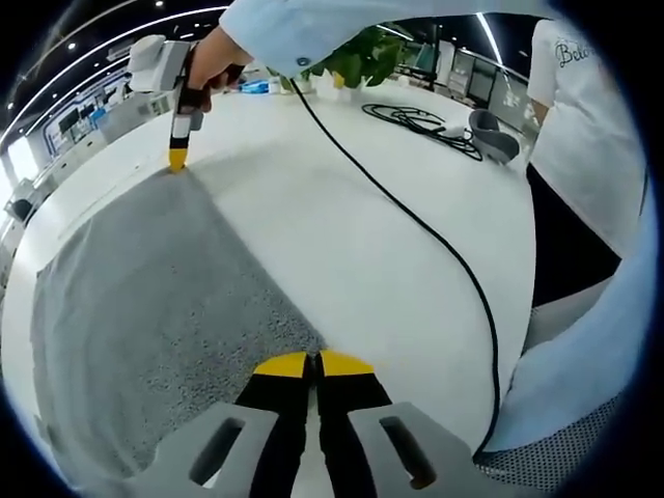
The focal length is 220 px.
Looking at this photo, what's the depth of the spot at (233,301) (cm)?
14.4 centimeters, roughly.
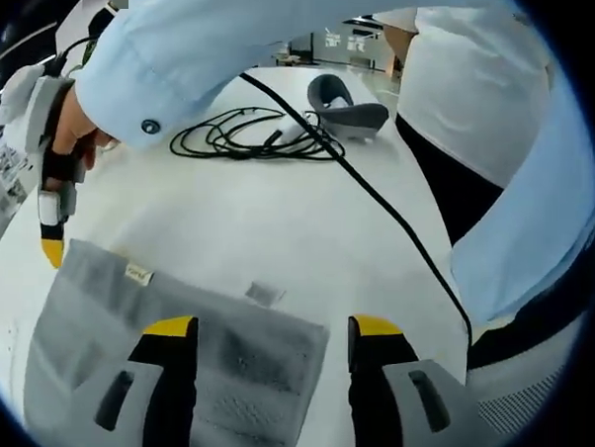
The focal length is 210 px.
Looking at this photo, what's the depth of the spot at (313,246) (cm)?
19.8 centimeters, roughly.
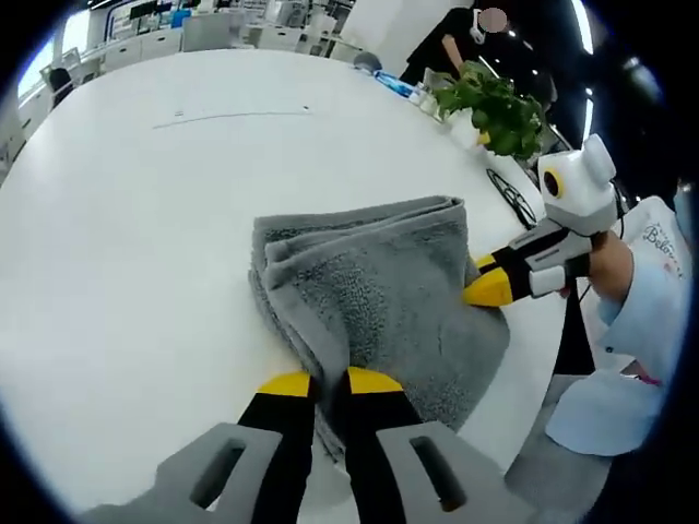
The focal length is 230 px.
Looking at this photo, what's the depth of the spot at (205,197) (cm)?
16.8 centimeters, roughly.
